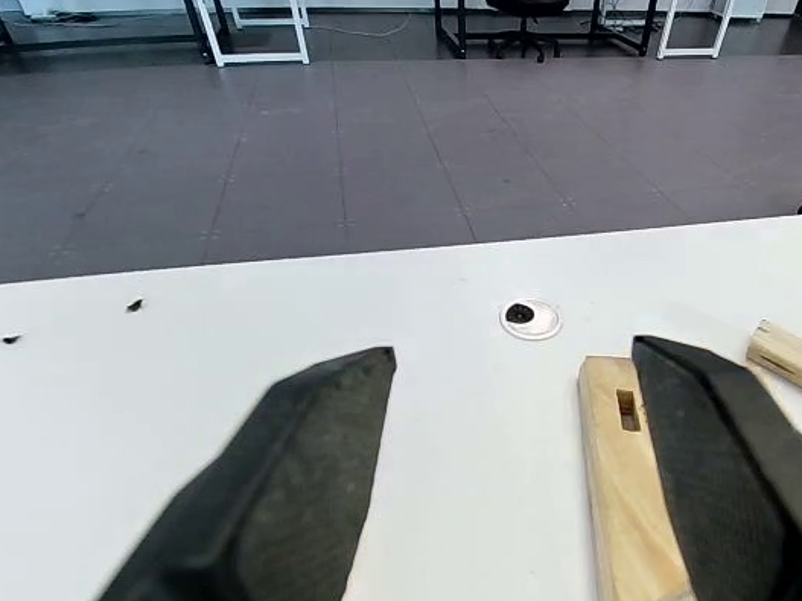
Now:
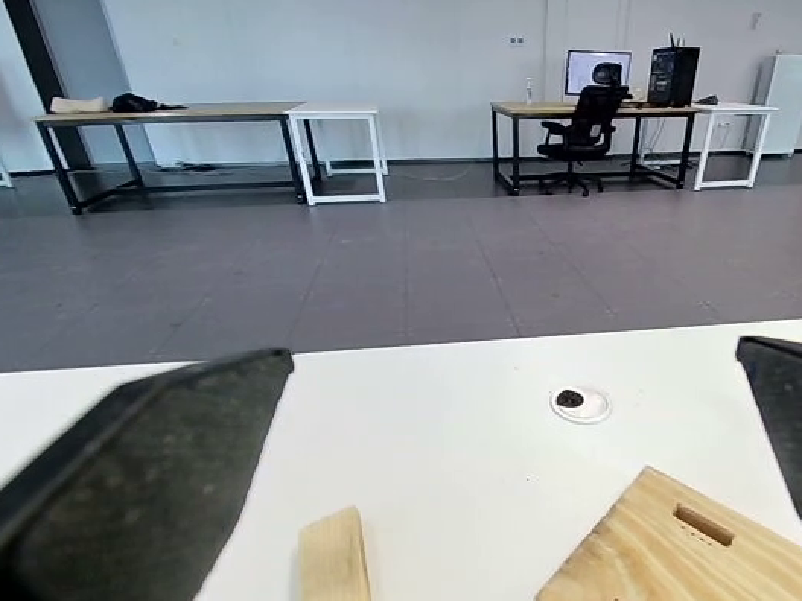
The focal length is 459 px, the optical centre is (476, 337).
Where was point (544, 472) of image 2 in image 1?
[491, 397]
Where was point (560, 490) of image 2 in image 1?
[508, 416]
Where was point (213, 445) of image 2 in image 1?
on the gripper
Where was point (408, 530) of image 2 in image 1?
hidden
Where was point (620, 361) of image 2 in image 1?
[573, 269]
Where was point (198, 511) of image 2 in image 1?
on the gripper
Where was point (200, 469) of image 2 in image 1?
on the gripper
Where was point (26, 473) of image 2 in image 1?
on the gripper
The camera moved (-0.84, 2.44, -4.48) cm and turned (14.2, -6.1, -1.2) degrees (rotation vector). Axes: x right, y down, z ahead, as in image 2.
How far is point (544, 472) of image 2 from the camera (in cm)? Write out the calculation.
In image 1: (491, 397)
Lens distortion: small
Corrected for the turn = (491, 397) rotated by (-14.2, 6.1, 1.2) degrees = (541, 521)
Disparity in y = 521 - 472 = 49 px
Pixels from centre = 521 - 337 = 184 px
Depth = (focal length · move down - pixels from centre · move ahead) / disparity = (459 · 2.44 - 184 · (-4.48)) / 49 = (1119.96 - (-824.32)) / 49 = 1944.28 / 49 = 39.7 cm
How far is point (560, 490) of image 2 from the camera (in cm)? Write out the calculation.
In image 1: (508, 416)
Lens distortion: small
Corrected for the turn = (508, 416) rotated by (-14.2, 6.1, 1.2) degrees = (559, 544)
Disparity in y = 544 - 490 = 54 px
Pixels from centre = 544 - 337 = 207 px
Depth = (focal length · move down - pixels from centre · move ahead) / disparity = (459 · 2.44 - 207 · (-4.48)) / 54 = (1119.96 - (-927.36)) / 54 = 2047.32 / 54 = 37.9 cm
